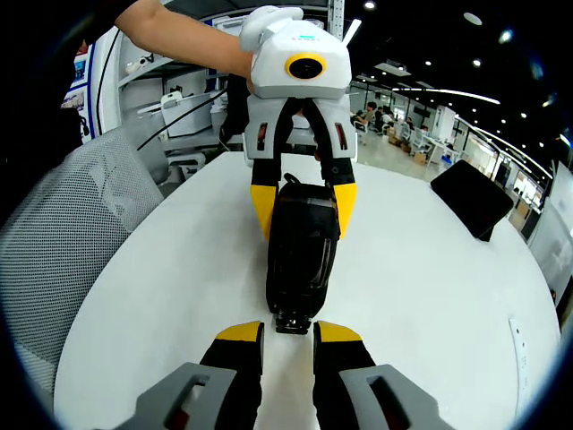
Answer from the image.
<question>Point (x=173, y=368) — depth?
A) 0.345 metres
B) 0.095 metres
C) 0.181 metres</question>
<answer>B</answer>
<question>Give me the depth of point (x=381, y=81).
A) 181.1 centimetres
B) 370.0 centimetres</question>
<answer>B</answer>
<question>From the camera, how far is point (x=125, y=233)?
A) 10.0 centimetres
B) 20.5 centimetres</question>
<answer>B</answer>
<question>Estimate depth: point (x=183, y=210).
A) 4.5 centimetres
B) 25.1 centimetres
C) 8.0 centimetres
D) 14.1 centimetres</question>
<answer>B</answer>
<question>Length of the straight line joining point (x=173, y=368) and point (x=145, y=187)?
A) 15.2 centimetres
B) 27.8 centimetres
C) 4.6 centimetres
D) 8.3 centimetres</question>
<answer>B</answer>
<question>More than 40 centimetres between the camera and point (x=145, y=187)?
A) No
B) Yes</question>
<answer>A</answer>
